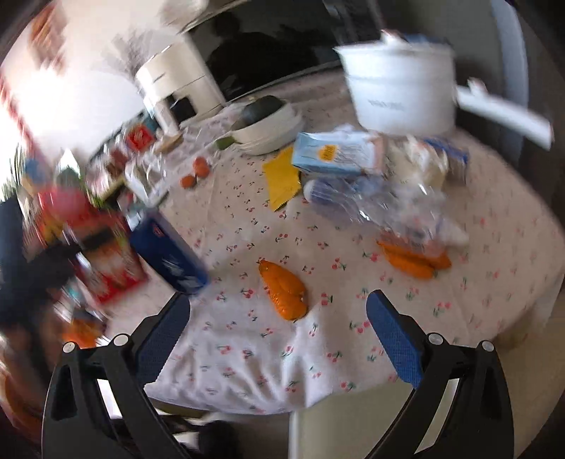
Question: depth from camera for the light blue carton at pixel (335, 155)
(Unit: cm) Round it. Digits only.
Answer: 24

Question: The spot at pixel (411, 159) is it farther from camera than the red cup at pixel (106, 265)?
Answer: Yes

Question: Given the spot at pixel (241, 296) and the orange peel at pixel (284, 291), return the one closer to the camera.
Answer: orange peel at pixel (284, 291)

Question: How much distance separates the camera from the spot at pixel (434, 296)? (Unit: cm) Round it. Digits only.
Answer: 15

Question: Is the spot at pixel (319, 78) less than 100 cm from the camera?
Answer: Yes

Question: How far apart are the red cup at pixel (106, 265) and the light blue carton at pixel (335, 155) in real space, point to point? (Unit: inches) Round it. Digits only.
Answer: 11

